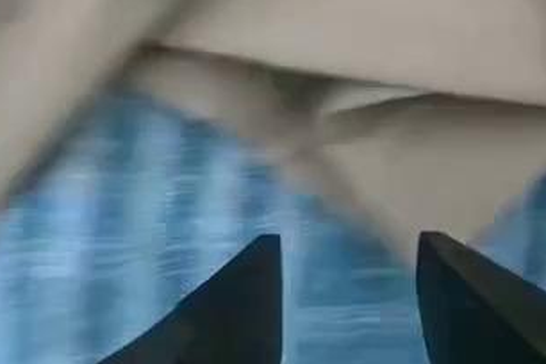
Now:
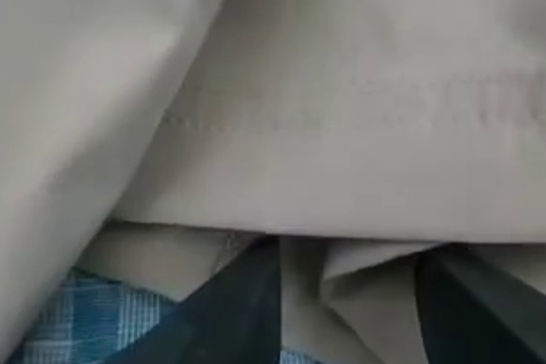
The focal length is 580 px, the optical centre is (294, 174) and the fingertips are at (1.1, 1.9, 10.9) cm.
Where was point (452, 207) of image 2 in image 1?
[444, 61]
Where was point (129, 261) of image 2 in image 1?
[159, 80]
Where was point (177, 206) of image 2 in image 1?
[205, 33]
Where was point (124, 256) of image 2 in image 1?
[155, 75]
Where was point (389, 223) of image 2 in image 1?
[389, 69]
